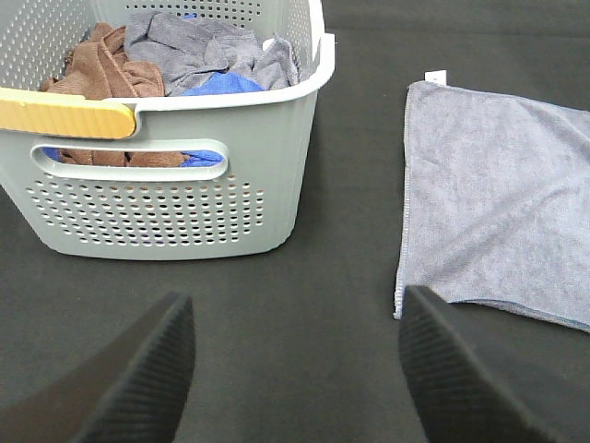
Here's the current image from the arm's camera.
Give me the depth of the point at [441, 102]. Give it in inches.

22

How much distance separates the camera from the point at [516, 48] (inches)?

26

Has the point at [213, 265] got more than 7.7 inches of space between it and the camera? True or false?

true

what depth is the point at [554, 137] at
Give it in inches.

21

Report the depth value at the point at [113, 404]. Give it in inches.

3

